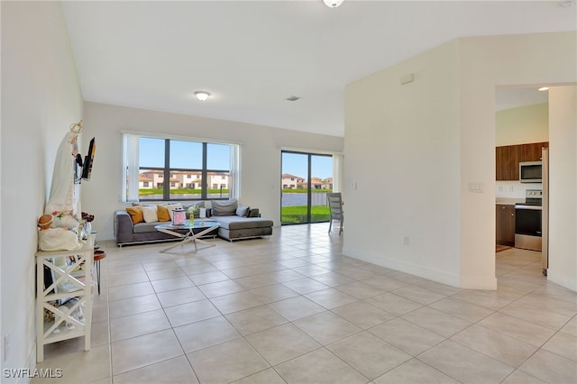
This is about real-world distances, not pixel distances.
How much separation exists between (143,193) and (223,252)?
2.80m

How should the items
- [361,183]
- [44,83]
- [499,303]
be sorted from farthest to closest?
1. [361,183]
2. [499,303]
3. [44,83]

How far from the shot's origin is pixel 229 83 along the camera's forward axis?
4.69 metres

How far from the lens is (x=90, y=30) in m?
3.10

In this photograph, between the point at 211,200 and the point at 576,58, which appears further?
the point at 211,200

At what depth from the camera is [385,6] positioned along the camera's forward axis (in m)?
2.66

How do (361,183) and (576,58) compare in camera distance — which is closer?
(576,58)

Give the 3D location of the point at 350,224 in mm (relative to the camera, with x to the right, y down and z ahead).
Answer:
(1016, 541, 4629)

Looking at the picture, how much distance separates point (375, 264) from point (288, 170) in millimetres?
4991

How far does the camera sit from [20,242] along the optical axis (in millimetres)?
1549

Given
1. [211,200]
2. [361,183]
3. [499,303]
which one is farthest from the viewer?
[211,200]

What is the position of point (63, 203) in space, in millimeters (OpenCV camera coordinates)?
(-1761, 88, 2203)

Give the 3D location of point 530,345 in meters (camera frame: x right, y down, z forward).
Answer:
(1.79, 1.13, 2.08)

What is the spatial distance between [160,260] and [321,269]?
2.46 meters

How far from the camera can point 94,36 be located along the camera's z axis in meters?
3.22

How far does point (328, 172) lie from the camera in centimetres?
957

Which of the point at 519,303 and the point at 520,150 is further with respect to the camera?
the point at 520,150

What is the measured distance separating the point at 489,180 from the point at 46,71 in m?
4.31

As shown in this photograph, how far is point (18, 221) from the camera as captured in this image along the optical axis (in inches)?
59.8

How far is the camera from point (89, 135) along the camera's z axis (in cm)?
575

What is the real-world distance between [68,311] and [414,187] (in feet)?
12.3

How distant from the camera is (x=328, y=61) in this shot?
3.83m

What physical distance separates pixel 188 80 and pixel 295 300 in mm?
3772
